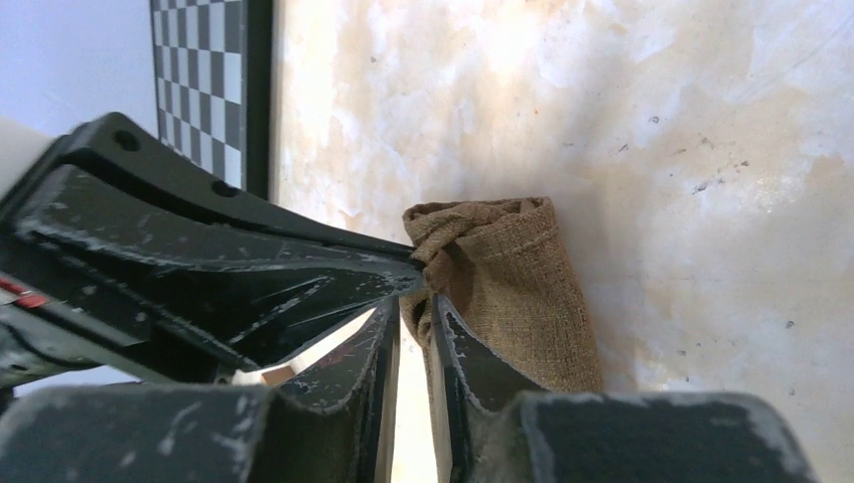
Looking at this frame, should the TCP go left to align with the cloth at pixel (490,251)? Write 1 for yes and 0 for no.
0
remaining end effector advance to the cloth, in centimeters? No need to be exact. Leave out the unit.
2
